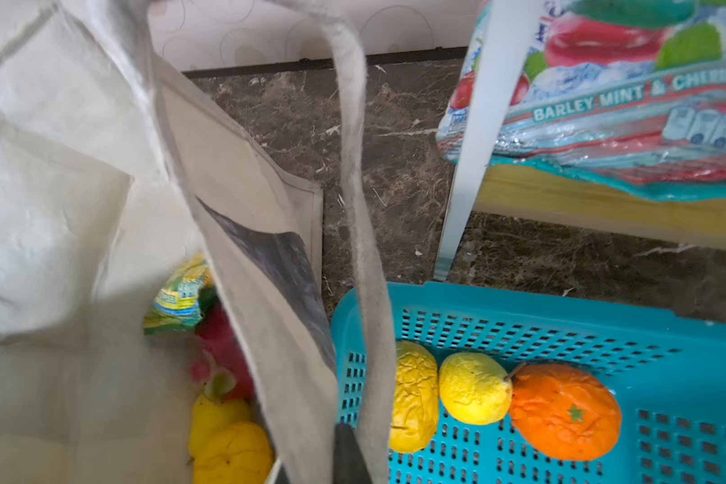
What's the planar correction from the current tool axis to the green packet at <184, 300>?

Left by 11.2 centimeters, down by 4.6 centimeters.

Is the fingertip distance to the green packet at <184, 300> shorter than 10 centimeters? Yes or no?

No.

